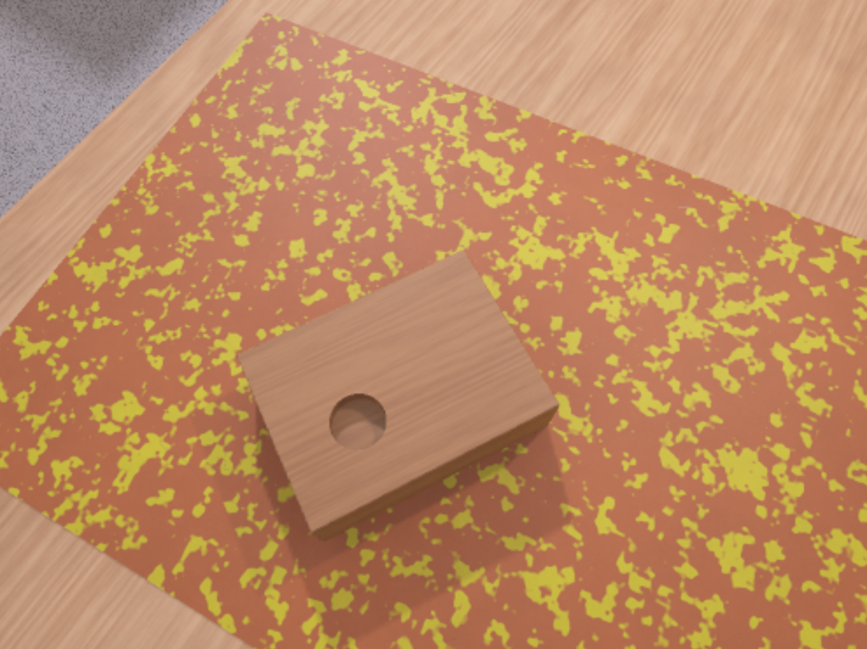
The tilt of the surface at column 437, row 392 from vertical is 90 deg.
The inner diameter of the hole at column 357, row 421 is 0.02 meters.
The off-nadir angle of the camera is 23 deg.
